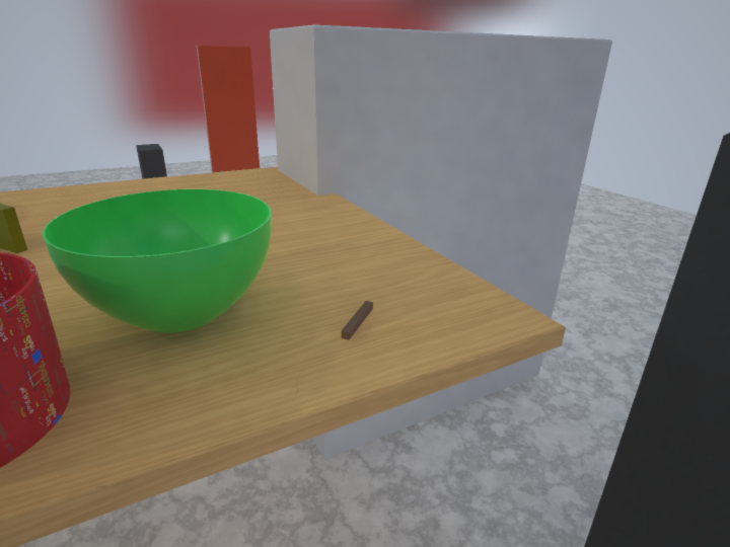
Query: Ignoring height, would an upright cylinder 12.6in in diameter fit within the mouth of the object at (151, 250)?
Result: nope
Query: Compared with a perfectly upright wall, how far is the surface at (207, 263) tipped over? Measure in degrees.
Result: roughly 5°
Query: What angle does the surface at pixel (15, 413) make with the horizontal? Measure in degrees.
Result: roughly 89°
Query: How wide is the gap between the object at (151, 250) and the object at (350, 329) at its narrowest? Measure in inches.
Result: roughly 4.3in
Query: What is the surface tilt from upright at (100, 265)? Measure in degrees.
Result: roughly 2°
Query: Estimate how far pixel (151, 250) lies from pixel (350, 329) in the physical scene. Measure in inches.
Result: roughly 11.1in
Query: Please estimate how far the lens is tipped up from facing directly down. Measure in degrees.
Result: roughly 65°
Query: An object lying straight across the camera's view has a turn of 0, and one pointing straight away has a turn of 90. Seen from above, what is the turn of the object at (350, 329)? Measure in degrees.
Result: roughly 69°
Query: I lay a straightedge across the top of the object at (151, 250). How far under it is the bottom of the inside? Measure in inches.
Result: roughly 4.4in
